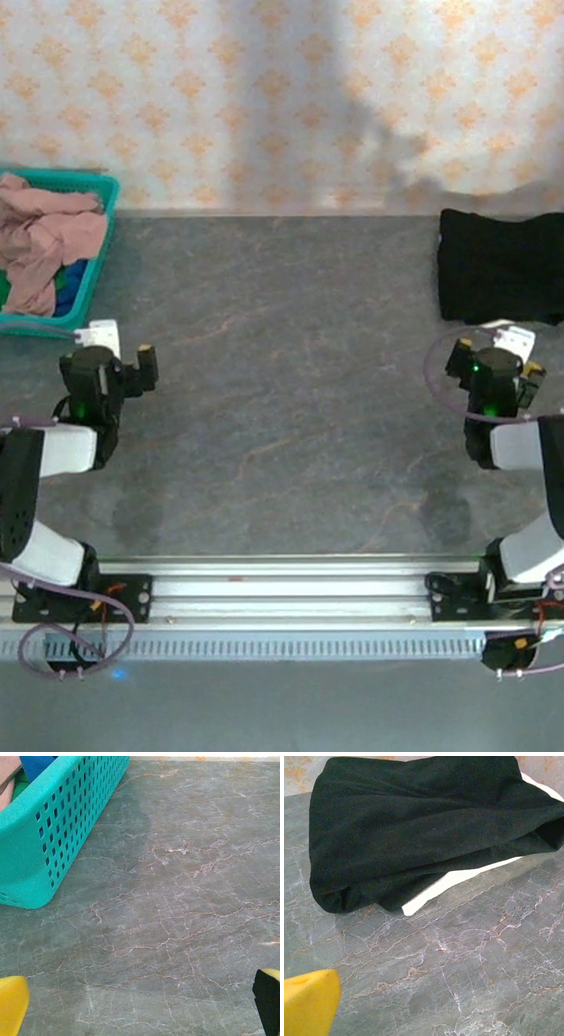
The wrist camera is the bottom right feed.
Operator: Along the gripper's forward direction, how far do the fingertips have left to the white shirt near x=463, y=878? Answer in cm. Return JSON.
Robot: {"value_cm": 13.1}
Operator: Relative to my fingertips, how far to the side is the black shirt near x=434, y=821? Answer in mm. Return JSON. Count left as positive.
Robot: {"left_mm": 18}
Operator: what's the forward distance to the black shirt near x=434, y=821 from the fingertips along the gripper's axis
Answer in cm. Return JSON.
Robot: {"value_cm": 14.5}
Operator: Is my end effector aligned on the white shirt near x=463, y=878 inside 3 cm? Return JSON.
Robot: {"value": true}
